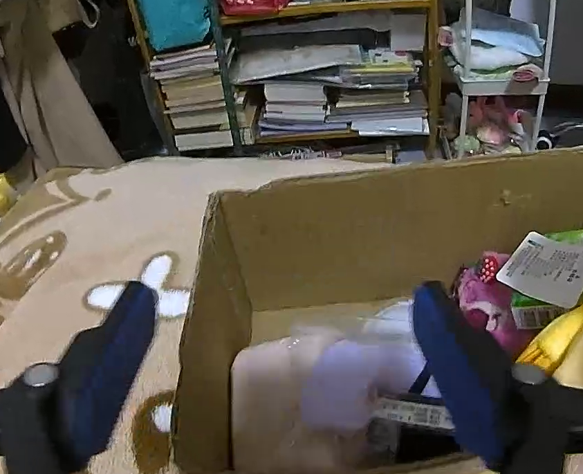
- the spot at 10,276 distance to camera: 365 millimetres
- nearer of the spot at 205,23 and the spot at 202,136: the spot at 205,23
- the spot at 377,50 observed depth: 937 millimetres
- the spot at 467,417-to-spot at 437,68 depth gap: 796 millimetres
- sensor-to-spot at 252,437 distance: 182 millimetres
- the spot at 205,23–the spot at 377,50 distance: 412 millimetres
